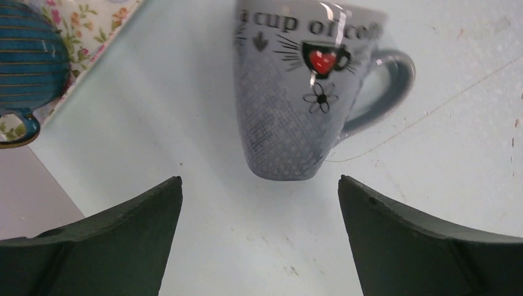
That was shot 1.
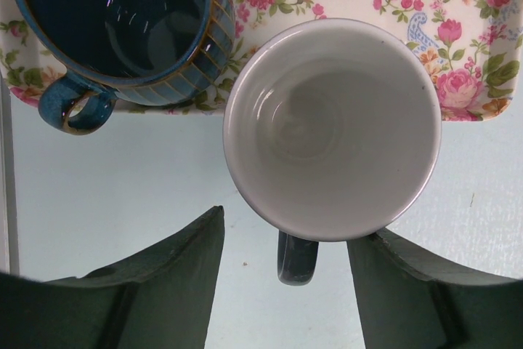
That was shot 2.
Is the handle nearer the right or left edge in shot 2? left
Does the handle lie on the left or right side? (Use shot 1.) right
